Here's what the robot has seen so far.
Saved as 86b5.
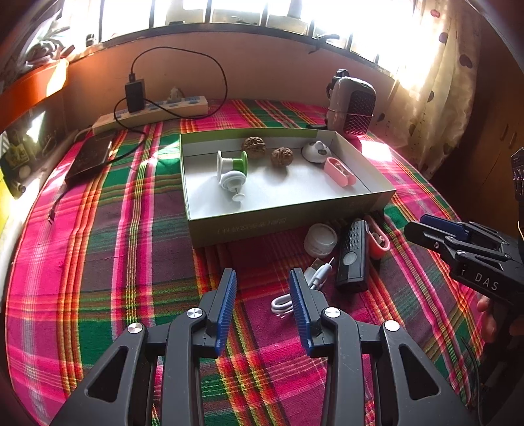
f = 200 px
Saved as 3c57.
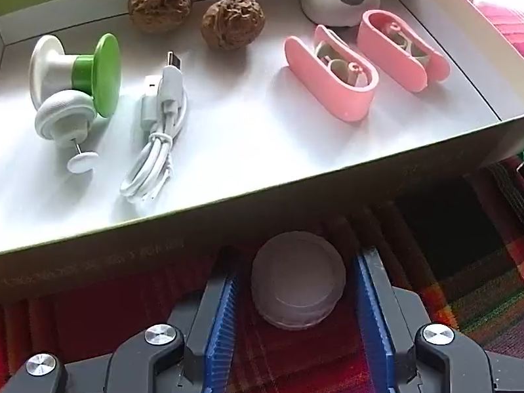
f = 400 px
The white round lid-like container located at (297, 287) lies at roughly eleven centimetres from the camera.
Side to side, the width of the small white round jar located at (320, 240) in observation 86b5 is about three centimetres.
